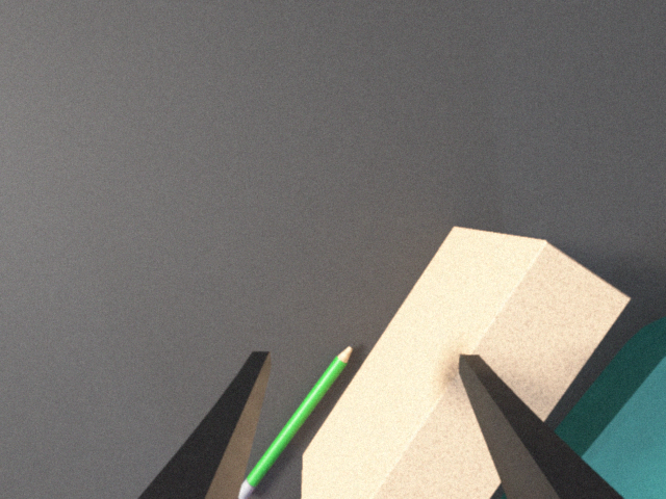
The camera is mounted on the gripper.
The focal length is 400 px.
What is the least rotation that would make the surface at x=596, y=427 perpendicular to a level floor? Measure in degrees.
Around 1°.
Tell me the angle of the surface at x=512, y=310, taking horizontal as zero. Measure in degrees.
Around 0°.
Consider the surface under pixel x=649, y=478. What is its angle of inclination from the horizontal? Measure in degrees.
Around 0°.
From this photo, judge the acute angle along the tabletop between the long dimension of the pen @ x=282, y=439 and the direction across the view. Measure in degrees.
Around 54°.
